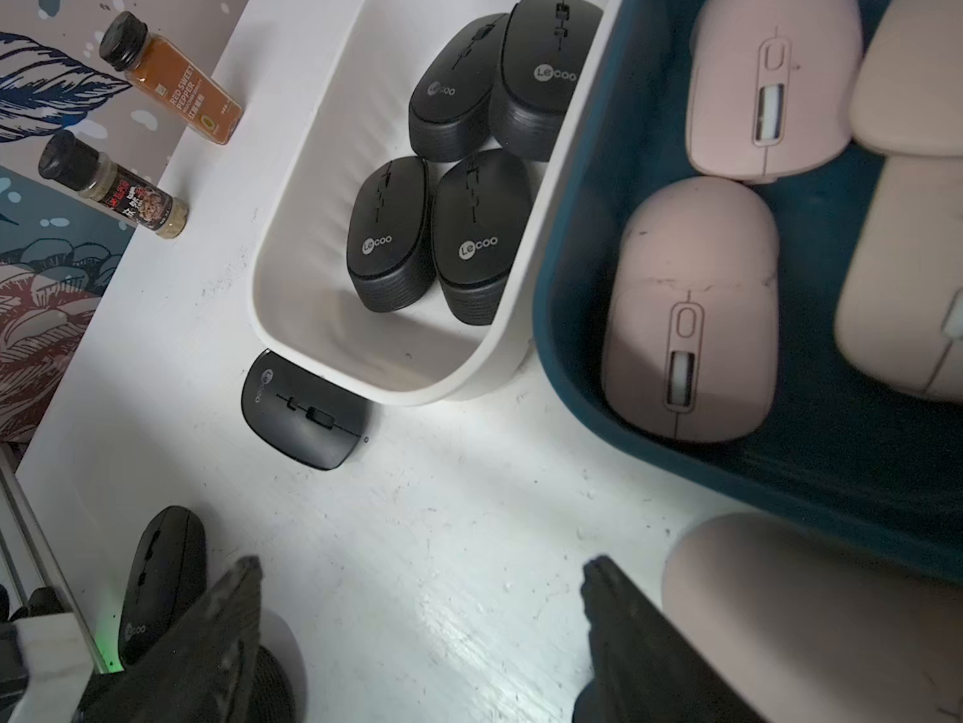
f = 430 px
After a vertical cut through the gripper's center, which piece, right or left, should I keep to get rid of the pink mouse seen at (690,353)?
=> left
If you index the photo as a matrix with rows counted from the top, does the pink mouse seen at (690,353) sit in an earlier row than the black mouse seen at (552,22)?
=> no
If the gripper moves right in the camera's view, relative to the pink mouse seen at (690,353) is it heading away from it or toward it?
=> toward it
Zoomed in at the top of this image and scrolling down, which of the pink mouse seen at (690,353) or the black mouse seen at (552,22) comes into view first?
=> the black mouse
